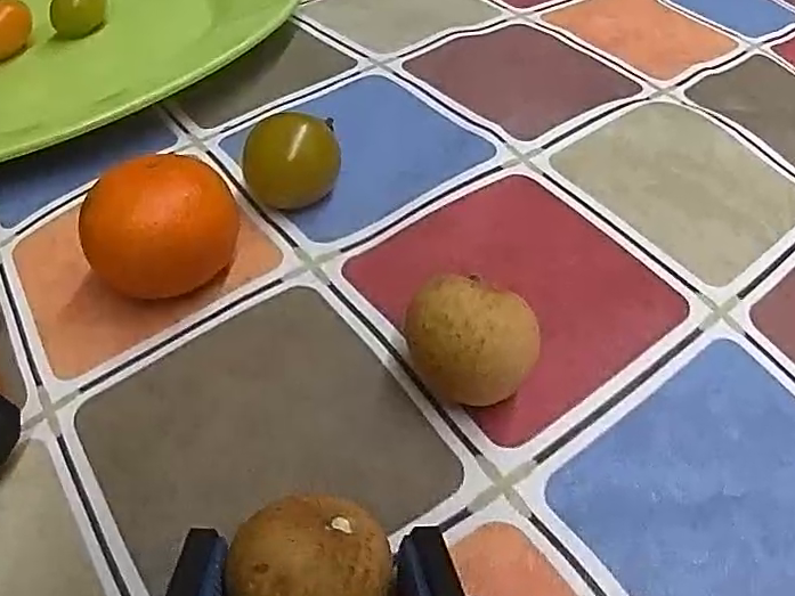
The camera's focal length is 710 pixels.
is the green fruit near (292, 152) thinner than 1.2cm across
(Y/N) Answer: N
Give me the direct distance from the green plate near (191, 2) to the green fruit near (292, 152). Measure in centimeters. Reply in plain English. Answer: It's about 17cm.
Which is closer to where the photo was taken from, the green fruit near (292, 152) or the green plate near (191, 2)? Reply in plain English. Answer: The green fruit is closer to the camera.
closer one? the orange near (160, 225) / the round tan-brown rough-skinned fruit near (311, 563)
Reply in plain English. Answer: The round tan-brown rough-skinned fruit, I think.
